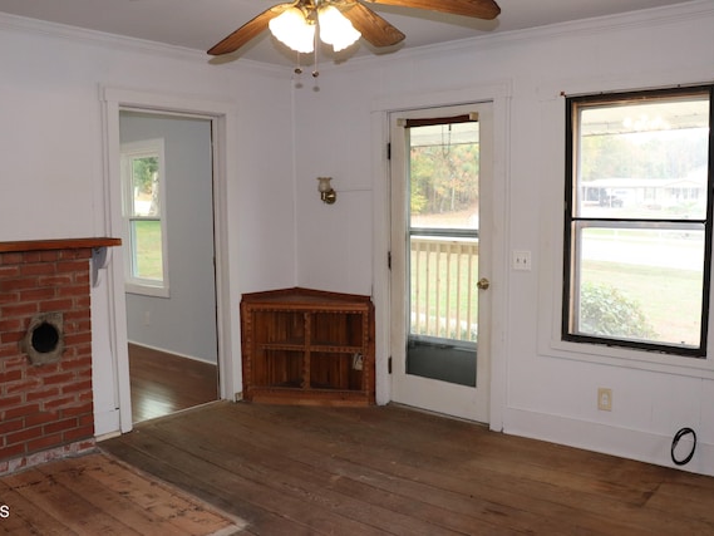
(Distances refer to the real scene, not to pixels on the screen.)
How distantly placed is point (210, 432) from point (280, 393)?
0.71m

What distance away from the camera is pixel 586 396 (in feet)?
12.2

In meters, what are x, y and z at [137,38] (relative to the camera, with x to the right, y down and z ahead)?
(-1.31, -1.37, 3.95)

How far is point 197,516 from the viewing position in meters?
2.99

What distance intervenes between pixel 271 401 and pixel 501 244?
1.97 metres

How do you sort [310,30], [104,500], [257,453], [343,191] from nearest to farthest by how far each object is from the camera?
1. [310,30]
2. [104,500]
3. [257,453]
4. [343,191]

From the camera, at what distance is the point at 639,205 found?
349 centimetres

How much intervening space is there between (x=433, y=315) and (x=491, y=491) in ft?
4.62

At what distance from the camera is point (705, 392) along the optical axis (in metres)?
3.33

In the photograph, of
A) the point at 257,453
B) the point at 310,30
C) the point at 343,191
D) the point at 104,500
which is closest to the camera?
the point at 310,30

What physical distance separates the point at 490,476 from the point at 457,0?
235 centimetres

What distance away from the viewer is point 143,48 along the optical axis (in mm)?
4017

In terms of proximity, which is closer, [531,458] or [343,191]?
[531,458]

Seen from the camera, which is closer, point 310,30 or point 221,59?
point 310,30

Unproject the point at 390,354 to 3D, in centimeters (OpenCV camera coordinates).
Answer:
(24, 61, 459)

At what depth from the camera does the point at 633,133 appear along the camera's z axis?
3.48 meters

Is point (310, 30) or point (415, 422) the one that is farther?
point (415, 422)

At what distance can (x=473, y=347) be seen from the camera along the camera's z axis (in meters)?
4.20

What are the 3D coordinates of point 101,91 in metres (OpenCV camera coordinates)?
(-1.49, -1.03, 3.85)

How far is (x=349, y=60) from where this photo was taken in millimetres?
4494

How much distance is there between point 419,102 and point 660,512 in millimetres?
2701

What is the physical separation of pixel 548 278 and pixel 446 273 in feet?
2.41

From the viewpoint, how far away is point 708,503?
3.04 meters
